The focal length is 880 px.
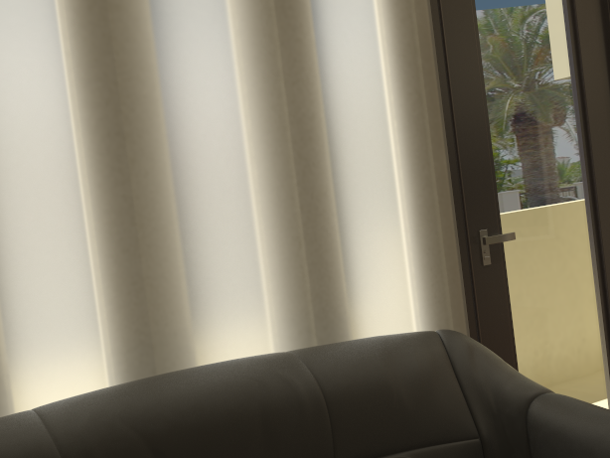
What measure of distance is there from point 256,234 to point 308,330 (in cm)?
35

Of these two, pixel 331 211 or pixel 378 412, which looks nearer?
pixel 378 412

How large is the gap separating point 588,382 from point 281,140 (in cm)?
170

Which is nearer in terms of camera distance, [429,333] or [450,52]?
[429,333]

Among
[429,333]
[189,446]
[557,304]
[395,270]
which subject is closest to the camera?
[189,446]

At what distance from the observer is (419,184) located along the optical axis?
10.0 feet

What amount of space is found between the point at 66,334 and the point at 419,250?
1249 millimetres

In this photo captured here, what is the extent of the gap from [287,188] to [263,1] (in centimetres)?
59

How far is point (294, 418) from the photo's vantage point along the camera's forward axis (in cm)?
230

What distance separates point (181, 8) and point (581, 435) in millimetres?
1672

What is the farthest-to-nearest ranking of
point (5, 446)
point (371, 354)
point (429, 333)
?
point (429, 333), point (371, 354), point (5, 446)

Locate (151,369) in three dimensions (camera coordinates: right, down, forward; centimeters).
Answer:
(-44, 40, 253)

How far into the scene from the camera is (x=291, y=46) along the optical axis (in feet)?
9.22

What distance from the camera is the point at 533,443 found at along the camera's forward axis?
2565 mm

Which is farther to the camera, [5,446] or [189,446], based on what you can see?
[189,446]

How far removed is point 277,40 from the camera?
9.13 feet

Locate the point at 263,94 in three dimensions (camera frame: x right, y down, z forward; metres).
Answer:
(-0.13, -0.42, 2.75)

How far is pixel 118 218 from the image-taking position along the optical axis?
2495mm

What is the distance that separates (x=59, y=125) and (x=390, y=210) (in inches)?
45.1

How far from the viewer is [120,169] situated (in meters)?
2.50

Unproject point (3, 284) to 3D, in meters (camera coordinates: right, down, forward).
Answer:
(-0.80, 0.15, 2.32)

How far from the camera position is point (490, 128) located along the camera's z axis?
333 centimetres

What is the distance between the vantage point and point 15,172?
2.35 meters
